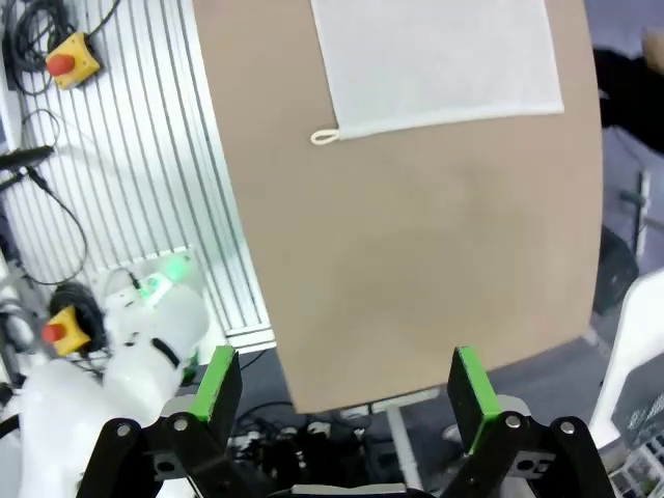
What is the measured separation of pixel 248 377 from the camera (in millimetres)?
1675

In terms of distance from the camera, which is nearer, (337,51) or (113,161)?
(337,51)

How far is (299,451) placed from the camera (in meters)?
1.58

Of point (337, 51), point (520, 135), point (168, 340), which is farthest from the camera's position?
point (168, 340)

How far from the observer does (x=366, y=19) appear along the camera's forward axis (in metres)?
0.42

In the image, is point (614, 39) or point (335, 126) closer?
point (335, 126)

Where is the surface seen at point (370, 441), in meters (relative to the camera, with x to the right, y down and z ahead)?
(0.200, 0.992, 1.857)

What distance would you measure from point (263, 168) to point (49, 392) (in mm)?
378

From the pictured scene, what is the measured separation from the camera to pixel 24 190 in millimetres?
569

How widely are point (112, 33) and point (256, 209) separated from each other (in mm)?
436

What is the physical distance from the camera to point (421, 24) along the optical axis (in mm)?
425

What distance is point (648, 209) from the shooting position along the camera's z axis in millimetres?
1571

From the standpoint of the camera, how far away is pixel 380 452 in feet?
5.87

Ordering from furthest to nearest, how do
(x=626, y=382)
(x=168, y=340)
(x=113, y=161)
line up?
(x=626, y=382), (x=113, y=161), (x=168, y=340)

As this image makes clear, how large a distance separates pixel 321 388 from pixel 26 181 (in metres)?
0.70

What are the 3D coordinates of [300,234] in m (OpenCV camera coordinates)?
(-0.046, -0.030, 0.514)

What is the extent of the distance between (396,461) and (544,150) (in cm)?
179.3

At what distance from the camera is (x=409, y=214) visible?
517 millimetres

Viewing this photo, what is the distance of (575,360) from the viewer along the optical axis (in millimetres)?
1885

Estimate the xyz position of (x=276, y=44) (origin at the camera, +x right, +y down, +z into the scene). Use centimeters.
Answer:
(-7.2, -26.9, 42.1)

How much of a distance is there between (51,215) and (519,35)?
881 millimetres

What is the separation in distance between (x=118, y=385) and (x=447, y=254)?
0.51 m

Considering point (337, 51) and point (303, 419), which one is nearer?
point (337, 51)
